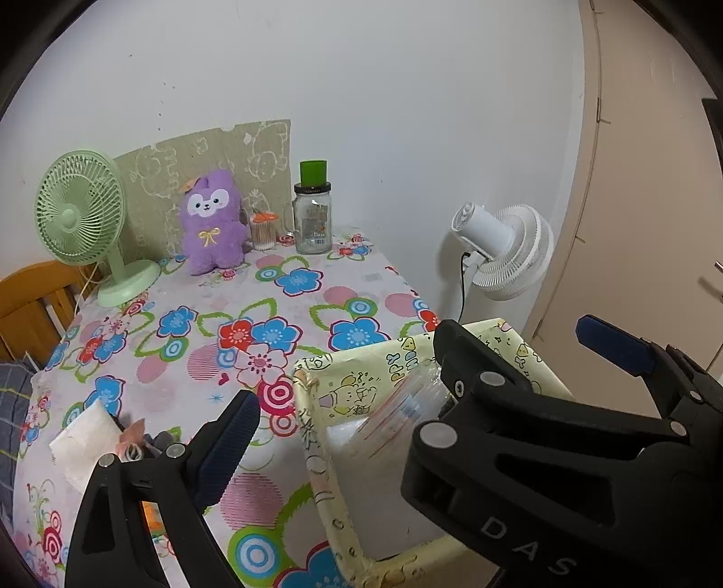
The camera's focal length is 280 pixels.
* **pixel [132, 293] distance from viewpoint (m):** 0.41
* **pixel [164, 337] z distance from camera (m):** 0.34
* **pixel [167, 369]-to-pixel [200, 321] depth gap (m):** 0.08
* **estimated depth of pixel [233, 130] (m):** 0.45
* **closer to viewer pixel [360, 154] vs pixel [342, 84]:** pixel [342, 84]
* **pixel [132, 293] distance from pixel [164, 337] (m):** 0.19
